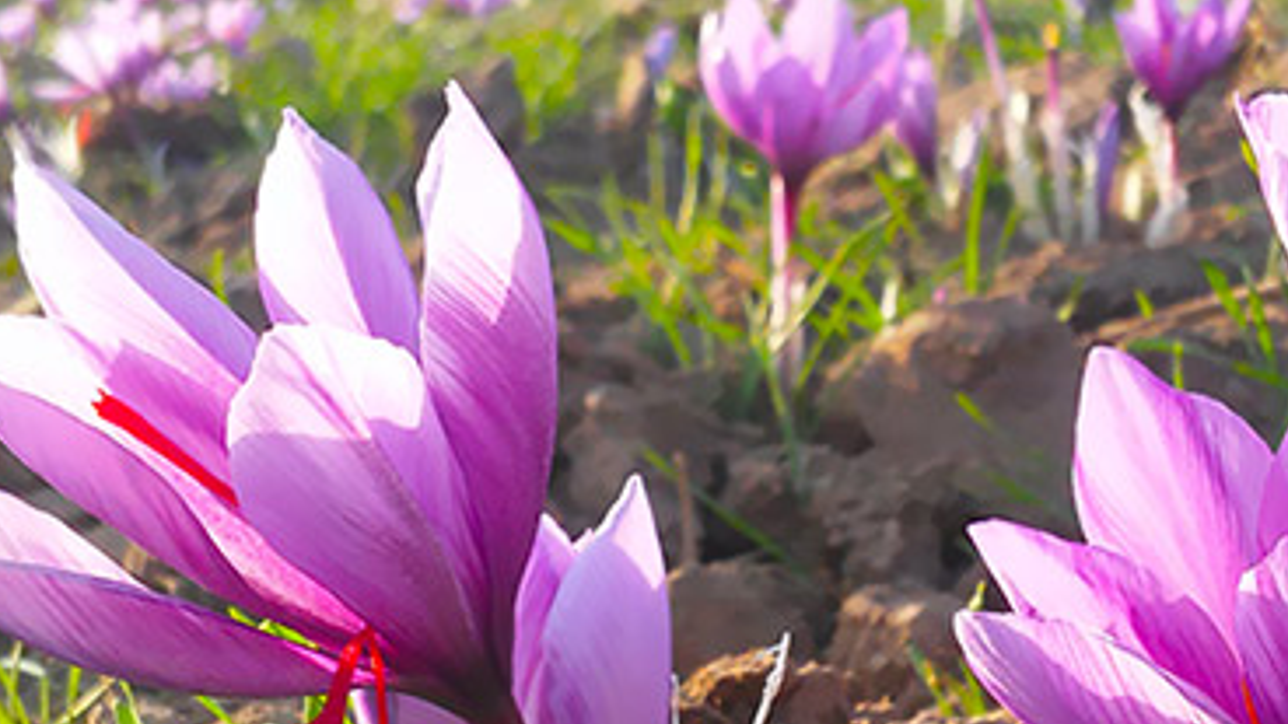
<question>If I'm looking through this camera, how far away is the purple petal at (488,341)? In cm, please. Format: JSON</question>
<answer>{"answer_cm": 22}</answer>
<question>Roughly how far is the purple petal at (488,341) from the saffron flower at (1286,645) in the actual scene? In cm, please. Format: JSON</question>
<answer>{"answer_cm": 7}</answer>
<question>Can you tell if the saffron flower at (1286,645) is more than 50 cm away from the camera? Format: JSON</question>
<answer>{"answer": false}</answer>
<question>what depth is the surface at (351,547) at
In cm, please. Format: JSON</question>
<answer>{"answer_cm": 21}</answer>
<question>How far does the surface at (138,306) sit from the surface at (474,449)? In cm, please. Format: JSON</question>
<answer>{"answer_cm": 3}</answer>
<question>Quick sanity check: the surface at (411,589) more than 51 cm out from the camera? Format: JSON</question>
<answer>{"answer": false}</answer>
